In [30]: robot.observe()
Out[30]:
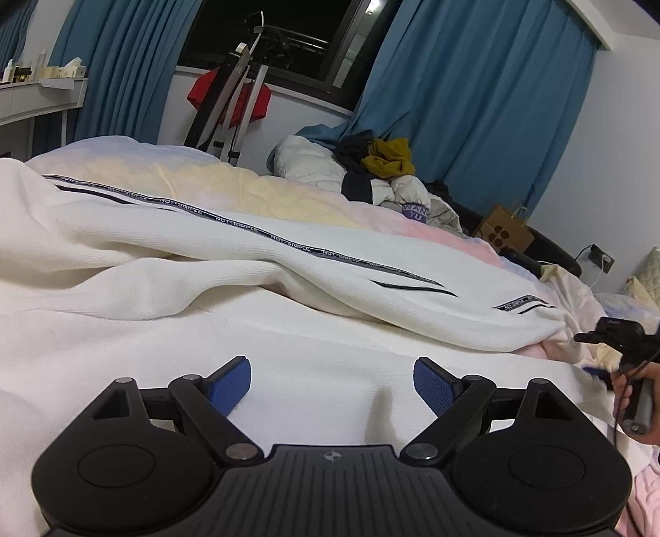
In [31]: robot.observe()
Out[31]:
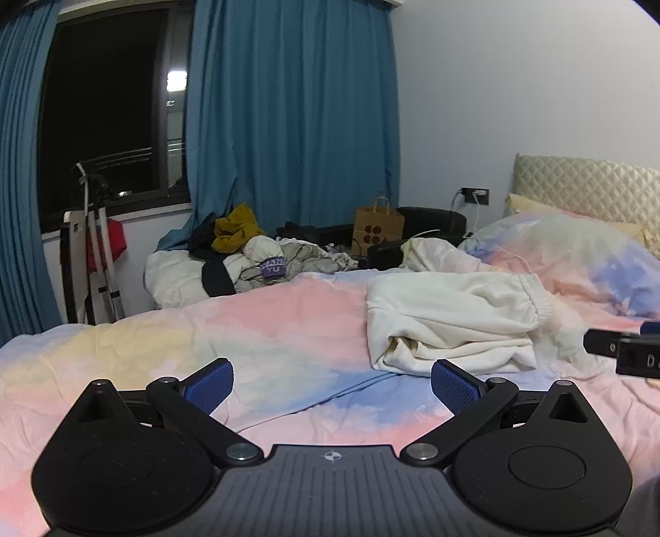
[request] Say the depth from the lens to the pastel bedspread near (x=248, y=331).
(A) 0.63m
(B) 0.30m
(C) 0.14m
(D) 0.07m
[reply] A
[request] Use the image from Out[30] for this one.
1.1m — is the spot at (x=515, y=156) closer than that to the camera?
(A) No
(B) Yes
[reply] A
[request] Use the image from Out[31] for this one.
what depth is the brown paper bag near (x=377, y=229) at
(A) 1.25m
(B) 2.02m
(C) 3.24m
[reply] B
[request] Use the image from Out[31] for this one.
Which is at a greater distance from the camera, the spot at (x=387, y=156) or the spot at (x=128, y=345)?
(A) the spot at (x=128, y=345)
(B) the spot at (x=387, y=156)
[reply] B
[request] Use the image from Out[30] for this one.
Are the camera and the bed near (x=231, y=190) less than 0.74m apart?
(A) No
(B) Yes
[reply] B
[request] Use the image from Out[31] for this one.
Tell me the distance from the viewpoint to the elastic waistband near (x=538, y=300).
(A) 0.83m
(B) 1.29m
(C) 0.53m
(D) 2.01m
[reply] C
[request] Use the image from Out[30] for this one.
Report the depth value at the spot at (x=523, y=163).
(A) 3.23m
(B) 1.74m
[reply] B
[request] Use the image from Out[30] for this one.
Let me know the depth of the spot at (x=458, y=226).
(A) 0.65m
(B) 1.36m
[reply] B
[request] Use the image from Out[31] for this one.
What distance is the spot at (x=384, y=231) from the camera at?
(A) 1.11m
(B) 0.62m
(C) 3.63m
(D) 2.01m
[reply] D
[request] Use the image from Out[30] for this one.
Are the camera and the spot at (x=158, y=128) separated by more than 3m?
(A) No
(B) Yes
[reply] A
